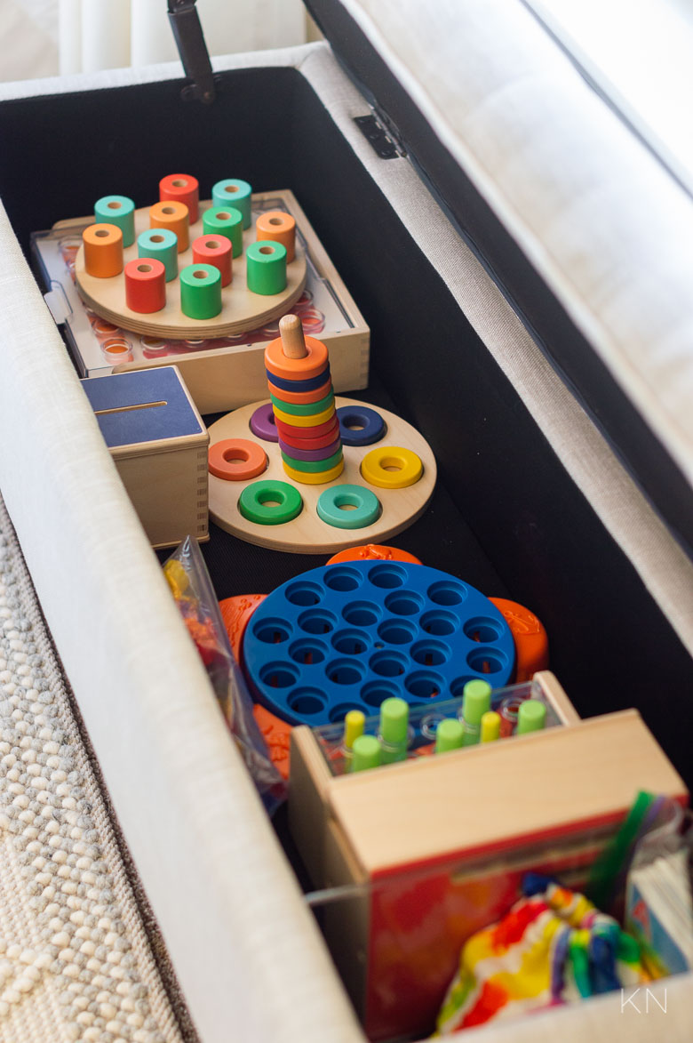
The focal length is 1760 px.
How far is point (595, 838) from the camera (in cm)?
117.1
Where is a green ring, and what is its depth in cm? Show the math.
Location: (272, 493)
Endpoints: (239, 501), (302, 501)
Size in pixels = 302 - 239 = 63 px
Real size ≈ 5.7 cm
Distance from the camera = focal length * real size / size in pixels = 1760 * 5.7 / 63 = 159.2 cm
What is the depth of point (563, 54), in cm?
142.1
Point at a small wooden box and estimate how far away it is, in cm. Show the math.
Location: (156, 450)
Endpoints: (130, 374), (186, 535)
Size in pixels = sqrt((186 - 130)^2 + (535 - 374)^2) = 170 px
Real size ≈ 14.6 cm
Distance from the camera = focal length * real size / size in pixels = 1760 * 14.6 / 170 = 151.2 cm
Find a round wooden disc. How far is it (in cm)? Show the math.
Location: (171, 315)
Endpoints: (79, 292), (300, 294)
Size in pixels = sqrt((300 - 79)^2 + (294 - 292)^2) = 221 px
Real size ≈ 21.2 cm
Distance from the camera = focal length * real size / size in pixels = 1760 * 21.2 / 221 = 168.8 cm
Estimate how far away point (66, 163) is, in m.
1.809
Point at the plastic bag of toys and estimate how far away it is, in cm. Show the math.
Location: (222, 665)
Endpoints: (179, 547), (274, 809)
Size in pixels = sqrt((274 - 179)^2 + (809 - 547)^2) = 279 px
Real size ≈ 21.2 cm
Distance from the camera = focal length * real size / size in pixels = 1760 * 21.2 / 279 = 133.7 cm
